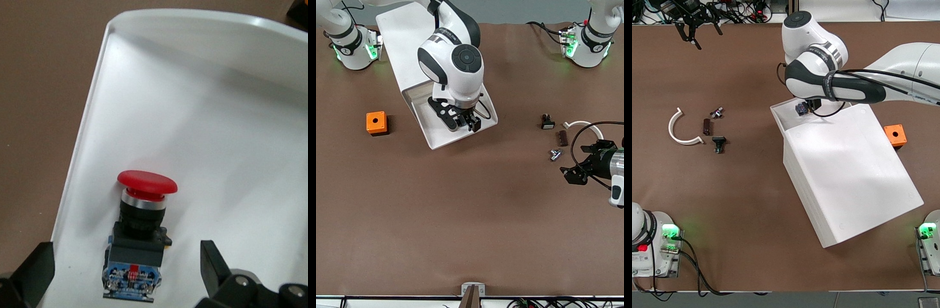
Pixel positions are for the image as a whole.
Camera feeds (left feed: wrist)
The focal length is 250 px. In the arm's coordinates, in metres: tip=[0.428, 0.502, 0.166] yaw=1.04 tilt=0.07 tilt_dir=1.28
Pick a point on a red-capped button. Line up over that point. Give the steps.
Red-capped button: pixel (140, 218)
Where the gripper would land: (126, 245)
Offset right in the image ≈ 0.008 m
Offset up in the image ≈ 0.023 m
Image right, in the arm's axes = (cos(yaw), sin(yaw)) = (cos(1.04), sin(1.04)) = (0.506, 0.862)
Image up, in the arm's axes = (-sin(yaw), cos(yaw)) = (-0.862, 0.506)
Move = offset right × image right + offset up × image up = 0.008 × (0.506, 0.862) + 0.023 × (-0.862, 0.506) = (-0.016, 0.019) m
Goal = tip + move = (0.428, 0.502) + (-0.016, 0.019) = (0.412, 0.521) m
Distance to move = √((-0.016)² + 0.019²) = 0.025 m
Lined up already (within 0.02 m)? 0.025 ≥ 0.02, so no
